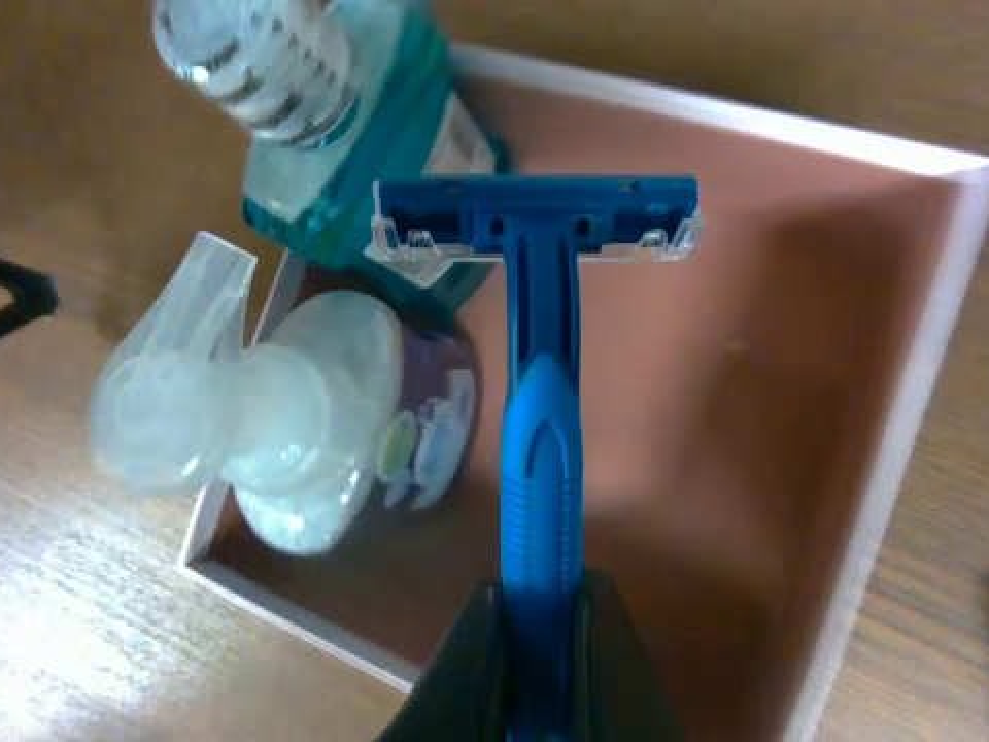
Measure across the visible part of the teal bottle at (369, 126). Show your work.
True span ≈ 6.6 cm
Opposite edges: (243, 191), (452, 84)
Apparent span = √((452 - 243)² + (191 - 84)²) = 235 px
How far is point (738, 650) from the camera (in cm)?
25.7
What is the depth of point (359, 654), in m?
0.209
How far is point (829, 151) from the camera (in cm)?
18.6
